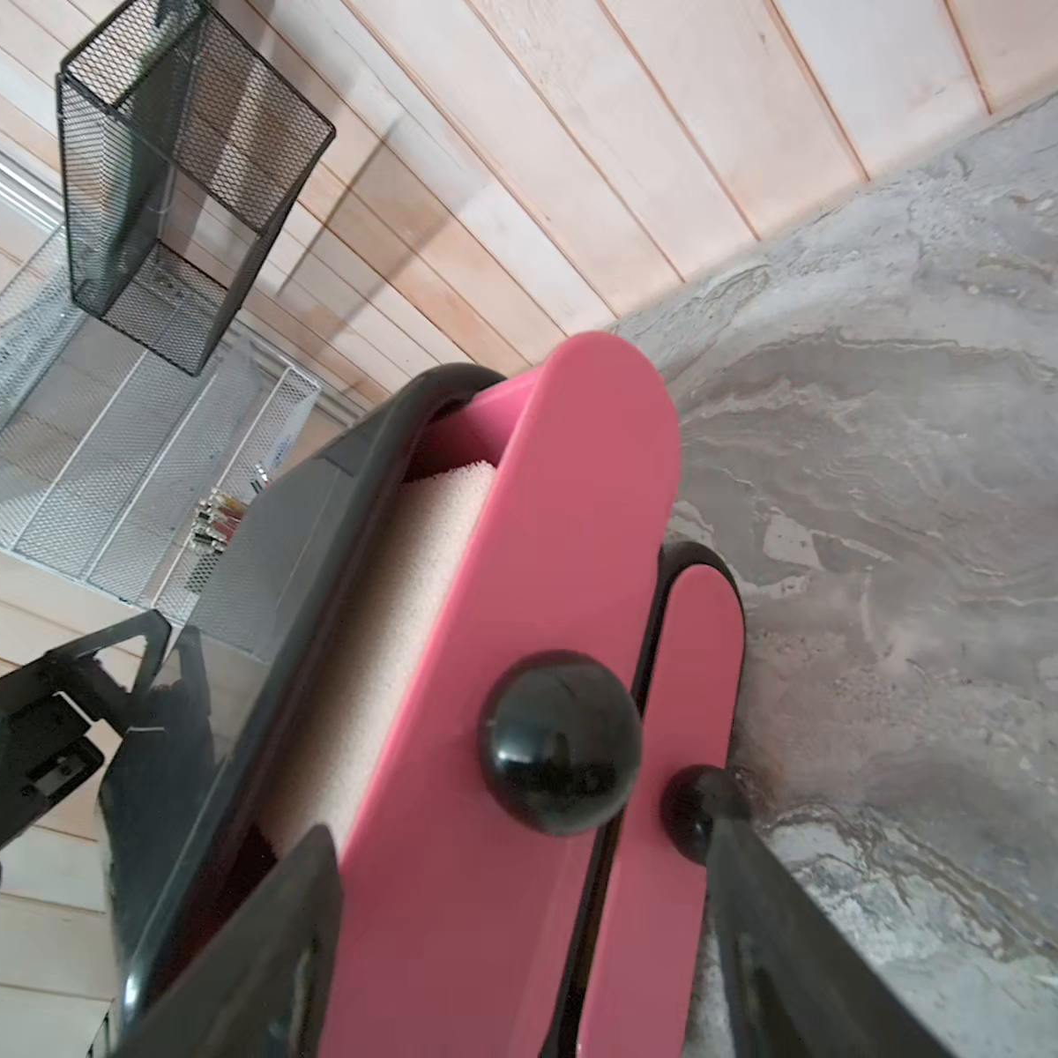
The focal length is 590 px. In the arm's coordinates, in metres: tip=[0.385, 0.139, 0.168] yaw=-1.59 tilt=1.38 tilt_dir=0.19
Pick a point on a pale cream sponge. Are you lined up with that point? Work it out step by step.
Pale cream sponge: pixel (327, 762)
Spot straight below the gripper: (941, 1015)
Offset right in the image ≈ -0.058 m
Offset up in the image ≈ 0.031 m
Image right, in the arm's axes = (cos(yaw), sin(yaw)) = (cos(-1.59), sin(-1.59)) = (-0.019, -1.000)
Image up, in the arm's axes = (-sin(yaw), cos(yaw)) = (1.000, -0.019)
Move = offset right · image right + offset up · image up = -0.058 · (-0.019, -1.000) + 0.031 · (1.000, -0.019) = (0.032, 0.057) m
Goal = tip + move = (0.385, 0.139) + (0.032, 0.057) = (0.417, 0.196) m
Distance to move = √(0.032² + 0.057²) = 0.065 m
Lined up (within 0.02 m)? 0.065 ≥ 0.02, so no
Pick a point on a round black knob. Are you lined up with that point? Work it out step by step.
Round black knob: pixel (562, 725)
Spot straight below the gripper: (941, 1015)
Offset right in the image ≈ 0.008 m, after correcting for the viewing angle (in raw pixels, the point is left of the landing spot)
Offset up in the image ≈ 0.018 m
Image right, in the arm's axes = (cos(yaw), sin(yaw)) = (cos(-1.59), sin(-1.59)) = (-0.019, -1.000)
Image up, in the arm's axes = (-sin(yaw), cos(yaw)) = (1.000, -0.019)
Move = offset right · image right + offset up · image up = 0.008 · (-0.019, -1.000) + 0.018 · (1.000, -0.019) = (0.018, -0.008) m
Goal = tip + move = (0.385, 0.139) + (0.018, -0.008) = (0.403, 0.131) m
Distance to move = √(0.018² + (-0.008)²) = 0.01970 m
Lined up (within 0.02 m)? 0.01970 < 0.02, so yes
